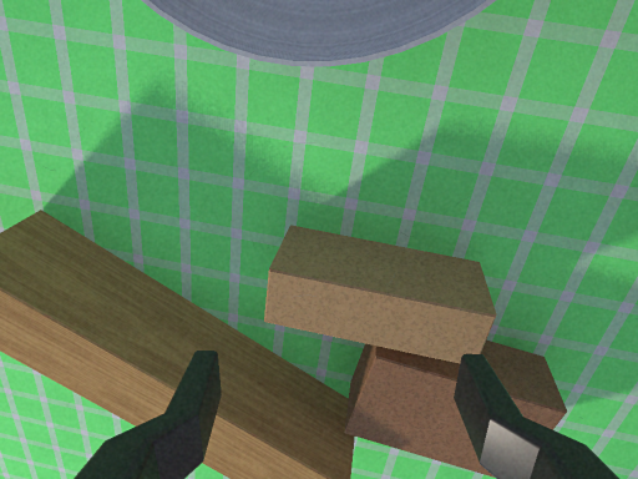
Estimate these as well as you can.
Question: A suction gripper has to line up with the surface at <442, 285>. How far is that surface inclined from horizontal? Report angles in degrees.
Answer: 90°

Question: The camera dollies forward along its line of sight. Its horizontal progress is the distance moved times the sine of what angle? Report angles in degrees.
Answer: 29°

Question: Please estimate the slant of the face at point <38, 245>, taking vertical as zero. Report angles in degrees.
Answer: 0°

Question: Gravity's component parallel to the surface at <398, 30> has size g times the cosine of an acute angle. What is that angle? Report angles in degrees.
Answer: 29°

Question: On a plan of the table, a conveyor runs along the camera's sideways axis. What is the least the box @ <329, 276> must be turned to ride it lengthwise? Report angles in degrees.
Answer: 8°

